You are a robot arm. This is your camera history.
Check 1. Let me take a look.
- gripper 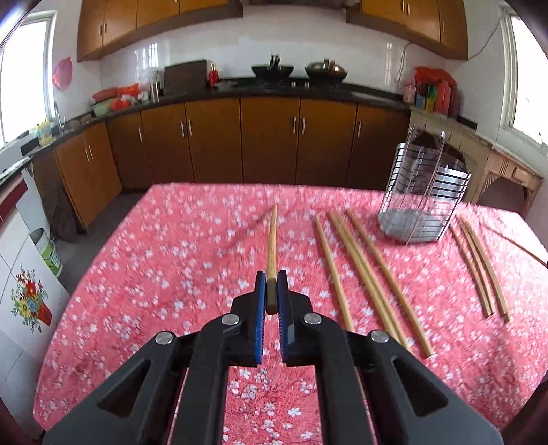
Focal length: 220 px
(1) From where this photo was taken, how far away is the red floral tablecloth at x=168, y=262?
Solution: 0.25 m
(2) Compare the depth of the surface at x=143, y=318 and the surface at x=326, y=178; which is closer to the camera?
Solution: the surface at x=143, y=318
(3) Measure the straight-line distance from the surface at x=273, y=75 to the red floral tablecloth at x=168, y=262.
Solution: 1.43 m
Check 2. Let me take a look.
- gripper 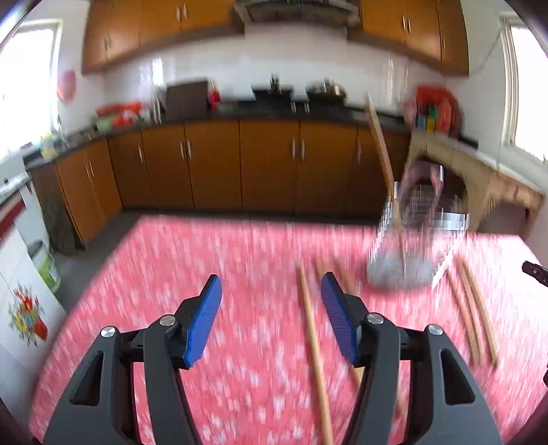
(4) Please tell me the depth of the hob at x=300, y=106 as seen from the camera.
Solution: 1.38 m
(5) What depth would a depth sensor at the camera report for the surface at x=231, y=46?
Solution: 1.34 m
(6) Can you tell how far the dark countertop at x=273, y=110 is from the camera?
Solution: 1.29 m
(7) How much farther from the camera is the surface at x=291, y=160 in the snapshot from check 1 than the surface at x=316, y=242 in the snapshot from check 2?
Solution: 1.04 m
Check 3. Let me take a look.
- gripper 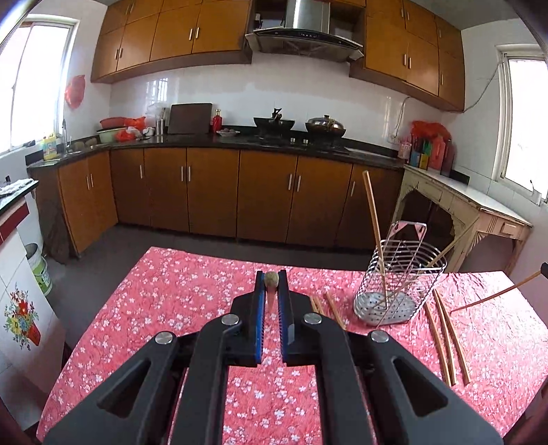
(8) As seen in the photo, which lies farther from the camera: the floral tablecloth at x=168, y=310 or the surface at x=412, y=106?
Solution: the surface at x=412, y=106
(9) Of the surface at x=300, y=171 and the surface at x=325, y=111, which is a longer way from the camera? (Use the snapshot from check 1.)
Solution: the surface at x=300, y=171
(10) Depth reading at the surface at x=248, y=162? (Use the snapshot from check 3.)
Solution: 1.34 m
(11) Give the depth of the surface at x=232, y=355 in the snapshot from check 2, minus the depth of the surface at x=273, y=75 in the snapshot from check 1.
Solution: -1.01 m
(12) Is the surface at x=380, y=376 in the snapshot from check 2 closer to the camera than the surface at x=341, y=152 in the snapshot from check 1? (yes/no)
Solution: yes
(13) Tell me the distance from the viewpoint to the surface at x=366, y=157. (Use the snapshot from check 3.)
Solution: 1.46 m
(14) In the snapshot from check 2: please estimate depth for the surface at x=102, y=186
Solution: 1.28 m
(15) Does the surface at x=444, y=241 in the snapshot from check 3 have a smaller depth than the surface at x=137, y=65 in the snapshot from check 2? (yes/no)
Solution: yes
